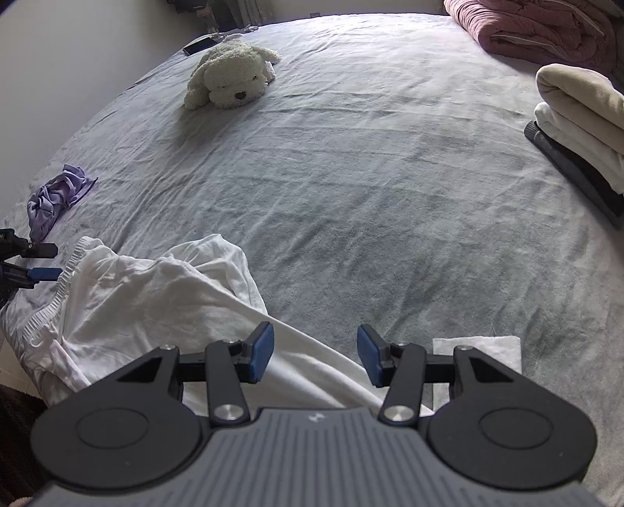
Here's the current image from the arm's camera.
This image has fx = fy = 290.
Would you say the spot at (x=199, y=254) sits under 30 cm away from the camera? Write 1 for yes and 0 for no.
1
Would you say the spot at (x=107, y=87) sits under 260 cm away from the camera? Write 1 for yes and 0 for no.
1
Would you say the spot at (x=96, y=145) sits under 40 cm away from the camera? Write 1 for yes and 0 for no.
0
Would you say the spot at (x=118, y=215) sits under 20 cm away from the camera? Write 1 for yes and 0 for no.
0
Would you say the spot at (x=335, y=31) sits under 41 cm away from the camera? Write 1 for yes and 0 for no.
0
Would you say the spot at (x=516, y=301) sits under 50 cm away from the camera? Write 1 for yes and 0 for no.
1
